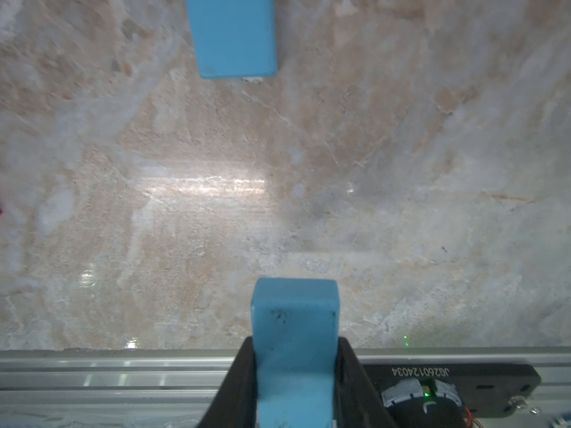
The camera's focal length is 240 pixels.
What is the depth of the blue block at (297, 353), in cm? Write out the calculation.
Real span ≈ 2.7 cm
Edge pixels: (254, 353), (336, 353)
Span in pixels = 336 − 254 = 82 px
Depth = focal length × real span / span in pixels = 240 × 2.7 / 82 = 7.9 cm
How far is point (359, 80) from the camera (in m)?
0.106
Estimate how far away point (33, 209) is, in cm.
13.3
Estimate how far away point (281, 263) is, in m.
0.155
